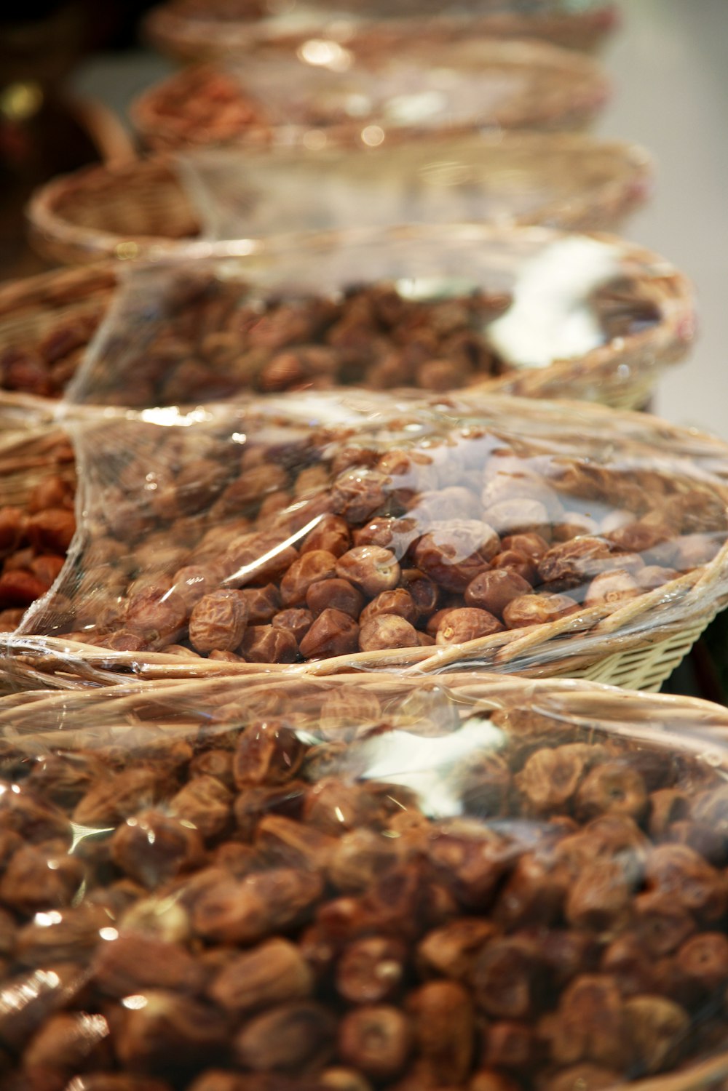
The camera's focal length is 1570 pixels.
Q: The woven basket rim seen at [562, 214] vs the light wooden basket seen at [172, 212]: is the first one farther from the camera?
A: No
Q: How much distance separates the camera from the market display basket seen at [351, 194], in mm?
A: Roughly 1175 mm.
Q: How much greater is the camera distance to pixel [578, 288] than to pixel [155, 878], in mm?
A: By about 314 mm.
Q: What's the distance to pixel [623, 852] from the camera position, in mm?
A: It's about 677 mm away.
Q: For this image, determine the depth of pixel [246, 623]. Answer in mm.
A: About 775 mm from the camera.
